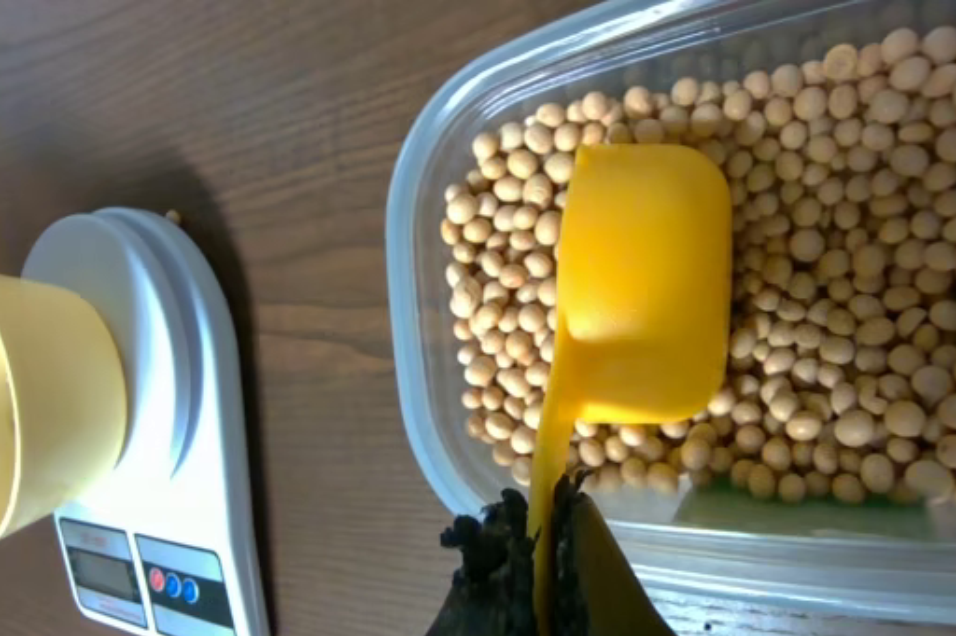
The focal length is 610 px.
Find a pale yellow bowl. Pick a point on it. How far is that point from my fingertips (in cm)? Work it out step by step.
Where the fingertips would meet: pixel (521, 554), depth ≈ 9.5 cm
Pale yellow bowl: pixel (28, 383), depth ≈ 22.4 cm
Ahead = object depth - fingertip depth = 22.4 - 9.5 = 12.9 cm
Right of the fingertips ≈ -18.4 cm
Down from the fingertips ≈ -1.6 cm
Distance = sqrt(ahead^2 + right^2 + down^2) = sqrt(12.9^2 + (-18.4)^2 + (-1.6)^2) = 22.5 cm
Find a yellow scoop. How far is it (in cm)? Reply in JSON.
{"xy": [646, 221], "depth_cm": 12.0}
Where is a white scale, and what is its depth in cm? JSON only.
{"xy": [157, 528], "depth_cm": 29.2}
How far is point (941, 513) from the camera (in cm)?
11.4
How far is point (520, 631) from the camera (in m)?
0.063
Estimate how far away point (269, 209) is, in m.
0.273
